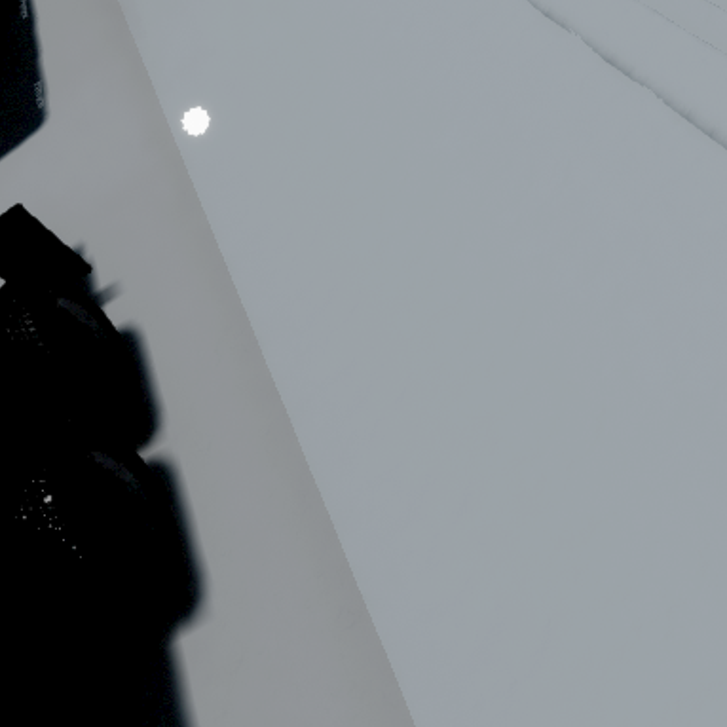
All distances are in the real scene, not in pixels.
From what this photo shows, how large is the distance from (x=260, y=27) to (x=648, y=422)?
446cm

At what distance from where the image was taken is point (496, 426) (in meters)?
2.79

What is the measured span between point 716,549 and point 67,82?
308 inches

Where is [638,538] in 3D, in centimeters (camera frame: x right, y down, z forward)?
(105, 68, 236)

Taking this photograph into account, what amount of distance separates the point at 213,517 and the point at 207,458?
16.2 inches

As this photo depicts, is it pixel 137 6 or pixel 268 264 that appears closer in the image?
pixel 268 264

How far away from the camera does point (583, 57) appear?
3.72 meters

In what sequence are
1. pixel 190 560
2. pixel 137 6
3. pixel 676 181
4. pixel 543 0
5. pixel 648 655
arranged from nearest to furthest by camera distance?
pixel 648 655
pixel 676 181
pixel 190 560
pixel 543 0
pixel 137 6

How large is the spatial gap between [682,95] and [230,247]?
2.64 meters

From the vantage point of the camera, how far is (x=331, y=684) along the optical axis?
2890 mm

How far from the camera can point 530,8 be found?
410cm

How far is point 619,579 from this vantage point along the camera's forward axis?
2.31 meters

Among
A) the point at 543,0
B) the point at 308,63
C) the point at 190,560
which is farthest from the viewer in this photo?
the point at 308,63

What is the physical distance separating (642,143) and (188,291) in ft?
10.3

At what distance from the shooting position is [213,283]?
4567 millimetres

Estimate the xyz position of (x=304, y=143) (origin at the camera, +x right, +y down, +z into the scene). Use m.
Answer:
(-0.42, -1.48, 4.24)

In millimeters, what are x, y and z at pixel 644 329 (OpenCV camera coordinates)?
(1223, -138, 2776)

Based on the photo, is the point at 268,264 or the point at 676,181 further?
the point at 268,264

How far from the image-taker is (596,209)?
3.17m

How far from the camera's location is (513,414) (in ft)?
9.12

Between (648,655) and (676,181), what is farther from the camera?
(676,181)

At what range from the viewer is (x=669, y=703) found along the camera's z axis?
2.08 metres

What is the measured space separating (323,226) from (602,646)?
267cm
